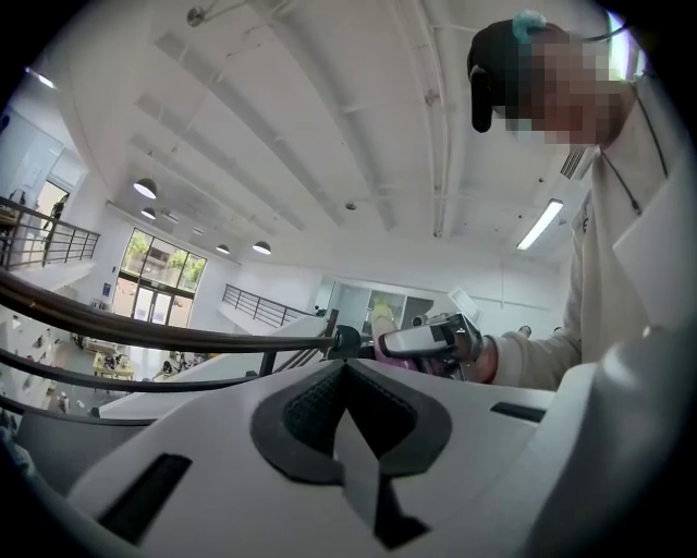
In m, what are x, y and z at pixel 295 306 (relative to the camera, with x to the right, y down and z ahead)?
(-1.405, 0.875, 4.548)

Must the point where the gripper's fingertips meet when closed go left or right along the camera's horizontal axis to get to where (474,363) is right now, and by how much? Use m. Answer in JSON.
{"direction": "right", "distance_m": 0.172}

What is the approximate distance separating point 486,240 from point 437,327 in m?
3.901

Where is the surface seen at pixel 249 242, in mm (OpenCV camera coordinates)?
(-3942, -1411, 6209)

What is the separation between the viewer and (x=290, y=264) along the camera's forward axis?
198.38 inches

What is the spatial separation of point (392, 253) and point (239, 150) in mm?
4001

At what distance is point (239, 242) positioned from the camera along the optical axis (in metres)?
6.212

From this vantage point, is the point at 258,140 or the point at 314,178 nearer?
the point at 258,140

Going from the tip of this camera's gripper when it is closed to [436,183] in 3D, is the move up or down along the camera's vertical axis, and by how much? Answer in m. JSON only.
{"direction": "up", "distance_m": 1.419}

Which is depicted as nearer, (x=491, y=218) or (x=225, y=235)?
(x=491, y=218)

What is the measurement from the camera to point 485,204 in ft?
6.769

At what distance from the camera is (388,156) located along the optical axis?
2.115 metres

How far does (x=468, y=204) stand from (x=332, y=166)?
245.8 centimetres

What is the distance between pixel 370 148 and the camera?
6.821 feet

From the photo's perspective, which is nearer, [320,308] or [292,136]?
[292,136]

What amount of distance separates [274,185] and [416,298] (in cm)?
478.5

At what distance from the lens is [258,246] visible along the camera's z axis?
3972 millimetres

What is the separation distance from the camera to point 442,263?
3050mm

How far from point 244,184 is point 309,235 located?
236.0 cm

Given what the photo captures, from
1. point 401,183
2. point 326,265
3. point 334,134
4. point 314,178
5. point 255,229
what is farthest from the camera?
point 255,229

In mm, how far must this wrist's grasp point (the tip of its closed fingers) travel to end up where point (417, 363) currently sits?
108

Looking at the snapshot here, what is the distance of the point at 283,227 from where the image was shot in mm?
4996

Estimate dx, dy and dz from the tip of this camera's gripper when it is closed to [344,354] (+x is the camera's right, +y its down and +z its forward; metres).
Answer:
(-0.008, 0.489, 0.957)

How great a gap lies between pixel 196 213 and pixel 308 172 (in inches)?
188.38

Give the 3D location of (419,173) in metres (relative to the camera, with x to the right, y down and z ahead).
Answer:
(1.176, -1.607, 2.191)

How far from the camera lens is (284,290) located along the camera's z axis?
4876 millimetres

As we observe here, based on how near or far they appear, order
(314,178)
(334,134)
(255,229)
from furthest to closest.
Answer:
(255,229), (314,178), (334,134)
